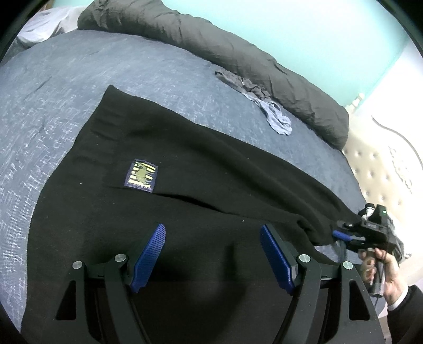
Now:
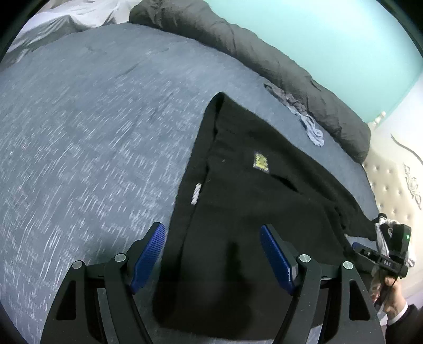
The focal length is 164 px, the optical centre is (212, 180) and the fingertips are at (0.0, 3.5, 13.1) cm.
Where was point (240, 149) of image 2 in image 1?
[114, 160]
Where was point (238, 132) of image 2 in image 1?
[116, 134]
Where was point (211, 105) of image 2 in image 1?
[98, 106]
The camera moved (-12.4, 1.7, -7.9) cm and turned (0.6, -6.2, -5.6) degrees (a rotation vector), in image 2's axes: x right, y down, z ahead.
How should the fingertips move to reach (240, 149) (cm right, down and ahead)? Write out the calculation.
Same point in image 1: (114, 160)
Lens distortion: too large to triangulate
Depth by eye ≈ 23.0 cm
Right of the camera = (x − centre x) × depth ÷ focal length = (240 − 212) × 23.0 ÷ 164 = 3.9 cm
Down from the camera = (y − centre y) × depth ÷ focal length = (149 − 180) × 23.0 ÷ 164 = -4.3 cm
From the fingertips = (right, down, depth) − fingertips = (3.9, -4.3, 23.0) − (0.0, 3.5, 13.1) = (3.9, -7.8, 9.9) cm
If I closed now, would that point be between the fingertips? no
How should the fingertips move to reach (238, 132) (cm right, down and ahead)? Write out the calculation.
Same point in image 1: (116, 134)
Lens distortion: too large to triangulate
Depth by eye ≈ 24.4 cm
Right of the camera ≈ 4.0 cm
Down from the camera ≈ -7.4 cm
From the fingertips = (right, down, depth) − fingertips = (4.0, -7.4, 24.4) − (0.0, 3.5, 13.1) = (4.0, -10.9, 11.3) cm
If I closed now, would that point be between the fingertips? no
